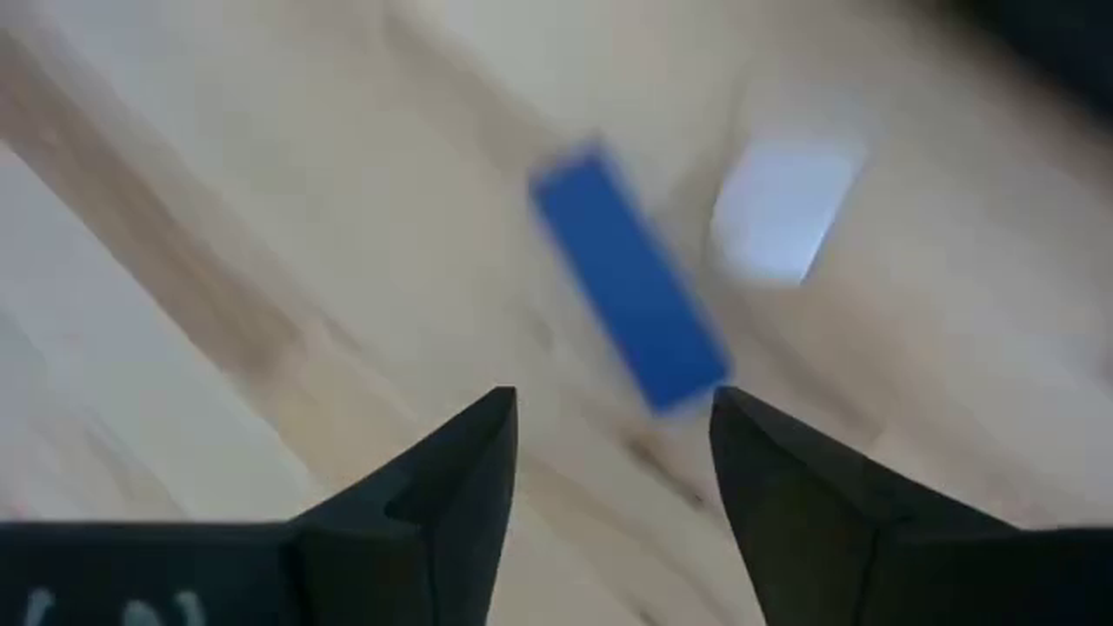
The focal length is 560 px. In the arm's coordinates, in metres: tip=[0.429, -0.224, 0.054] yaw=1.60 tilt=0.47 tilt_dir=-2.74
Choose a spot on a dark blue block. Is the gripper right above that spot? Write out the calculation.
Dark blue block: pixel (626, 326)
Where the gripper would land: (634, 395)
Offset right in the image ≈ -0.001 m
Offset up in the image ≈ 0.019 m
Image right, in the arm's axes = (cos(yaw), sin(yaw)) = (cos(1.60), sin(1.60)) = (-0.029, 1.000)
Image up, in the arm's axes = (-sin(yaw), cos(yaw)) = (-1.000, -0.029)
Move = offset right × image right + offset up × image up = -0.001 × (-0.029, 1.000) + 0.019 × (-1.000, -0.029) = (-0.019, -0.002) m
Target = tip + move = (0.429, -0.224) + (-0.019, -0.002) = (0.410, -0.226) m
Length of the move = √((-0.019)² + (-0.002)²) = 0.019 m
Lined up (within 0.02 m)? 0.019 < 0.02, so yes
